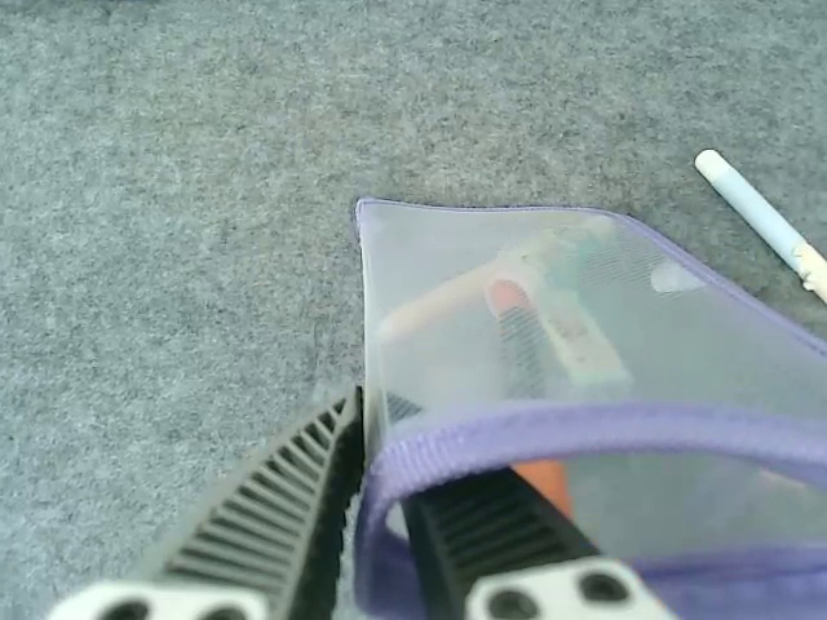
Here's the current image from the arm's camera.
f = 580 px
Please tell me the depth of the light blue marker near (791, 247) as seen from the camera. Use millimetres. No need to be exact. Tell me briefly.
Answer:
279 mm from the camera.
